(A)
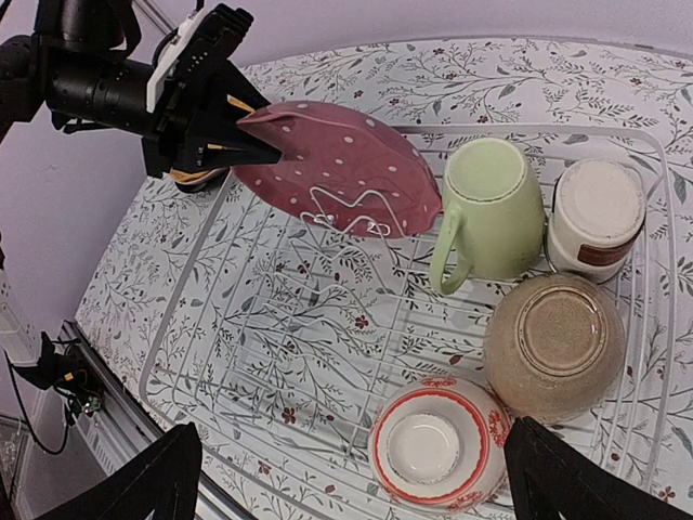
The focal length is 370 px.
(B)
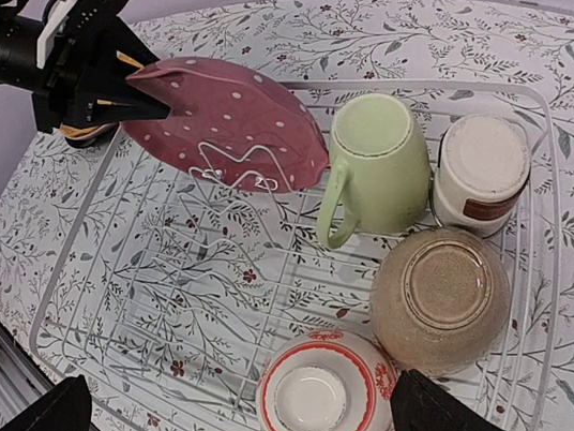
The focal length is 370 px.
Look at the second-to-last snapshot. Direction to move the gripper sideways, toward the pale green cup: right.
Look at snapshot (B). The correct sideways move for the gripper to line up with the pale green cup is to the right.
